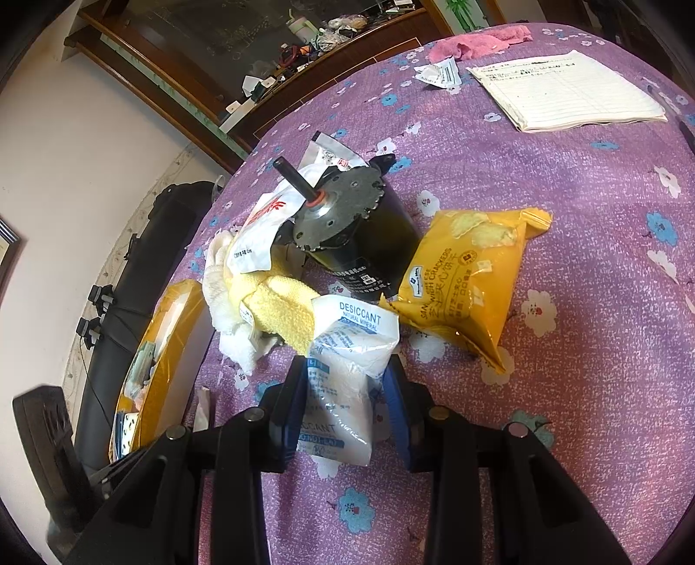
Please report the distance between the lens and the spot at (153, 178). [inches] Leave out the unit. 50.2
I want to know how far the spot at (382, 417) is from the camera. [inches] Leave out the unit. 4.6
The spot at (509, 313): less than 9in from camera? Yes or no? Yes.
As seen in the photo, which lies farther from the camera: the spot at (159, 137) or the spot at (436, 356)? spot at (159, 137)
Along the viewing direction, how far away is the spot at (408, 307)? [inches] Leave out the unit. 4.6
What is the depth value of the spot at (282, 122)? [inches] Leave out the unit. 24.4
